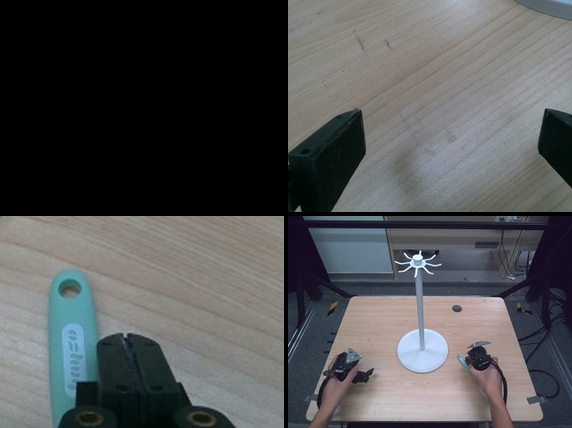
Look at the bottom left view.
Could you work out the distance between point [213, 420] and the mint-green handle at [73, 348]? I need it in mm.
54 millimetres
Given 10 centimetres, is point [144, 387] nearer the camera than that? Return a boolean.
true
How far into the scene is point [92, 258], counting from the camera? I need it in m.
0.132 metres
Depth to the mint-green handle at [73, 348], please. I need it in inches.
4.4 inches
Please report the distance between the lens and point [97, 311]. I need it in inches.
4.9 inches
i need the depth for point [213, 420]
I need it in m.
0.072 metres
